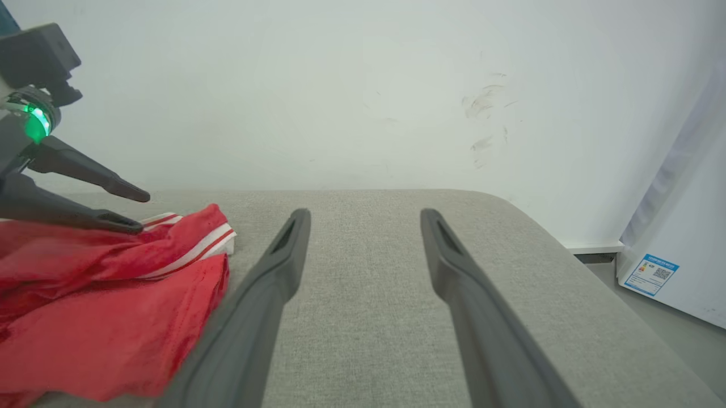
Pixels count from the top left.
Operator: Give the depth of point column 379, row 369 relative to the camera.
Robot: Around 19.2 centimetres.
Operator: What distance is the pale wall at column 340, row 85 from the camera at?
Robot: Around 52.8 centimetres.
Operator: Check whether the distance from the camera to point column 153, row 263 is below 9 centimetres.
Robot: no
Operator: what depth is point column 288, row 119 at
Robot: Somewhere near 54.9 centimetres.
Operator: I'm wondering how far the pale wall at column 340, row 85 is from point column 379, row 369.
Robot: Best guess: 48.3 centimetres.
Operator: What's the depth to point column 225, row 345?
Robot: Its depth is about 5.9 centimetres.
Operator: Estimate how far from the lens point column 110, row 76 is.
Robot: Maybe 47.8 centimetres.
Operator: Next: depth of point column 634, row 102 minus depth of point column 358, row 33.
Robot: 11.5 centimetres more distance.
